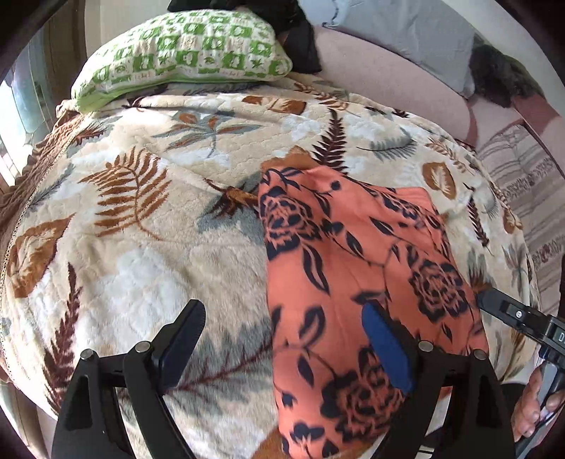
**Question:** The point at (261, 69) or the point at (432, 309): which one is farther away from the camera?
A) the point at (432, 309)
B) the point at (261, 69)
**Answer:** B

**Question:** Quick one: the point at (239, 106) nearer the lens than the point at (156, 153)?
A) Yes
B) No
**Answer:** B

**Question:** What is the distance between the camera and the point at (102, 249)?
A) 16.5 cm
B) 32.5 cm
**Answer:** A

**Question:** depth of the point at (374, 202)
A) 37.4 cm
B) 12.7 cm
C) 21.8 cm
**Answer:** C

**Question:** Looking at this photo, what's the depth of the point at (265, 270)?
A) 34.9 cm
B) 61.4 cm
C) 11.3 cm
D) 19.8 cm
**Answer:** D

